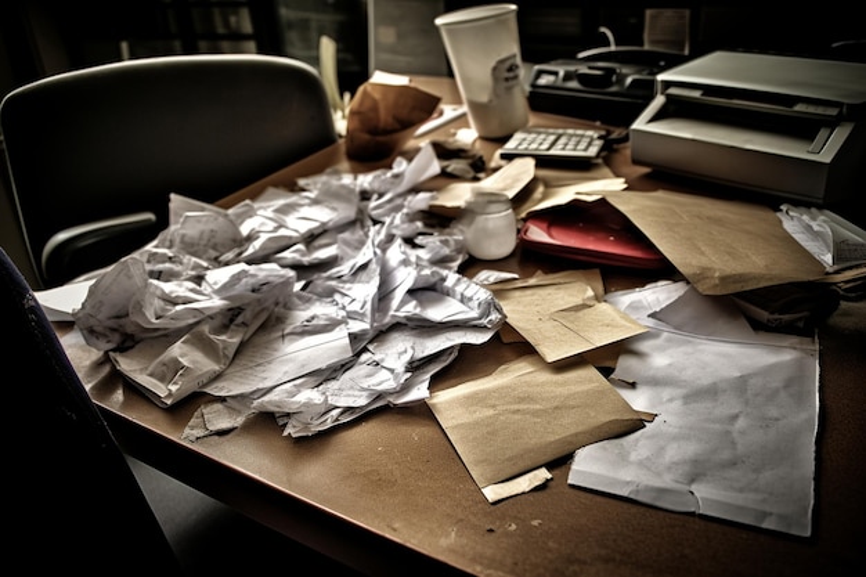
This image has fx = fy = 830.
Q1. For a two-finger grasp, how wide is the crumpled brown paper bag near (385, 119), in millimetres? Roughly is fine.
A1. 162mm

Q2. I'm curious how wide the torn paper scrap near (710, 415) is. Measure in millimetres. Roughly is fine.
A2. 246mm

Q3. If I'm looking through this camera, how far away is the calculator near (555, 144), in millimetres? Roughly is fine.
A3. 1298mm

